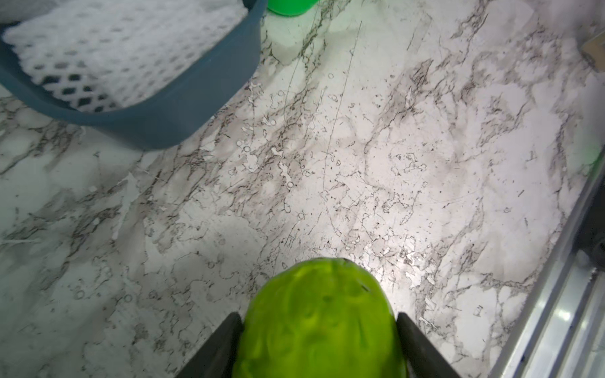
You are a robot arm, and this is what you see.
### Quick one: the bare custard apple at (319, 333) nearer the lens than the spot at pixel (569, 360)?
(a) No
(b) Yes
b

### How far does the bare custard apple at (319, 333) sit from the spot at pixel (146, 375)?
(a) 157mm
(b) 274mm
a

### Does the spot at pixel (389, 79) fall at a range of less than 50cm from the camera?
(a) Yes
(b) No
a

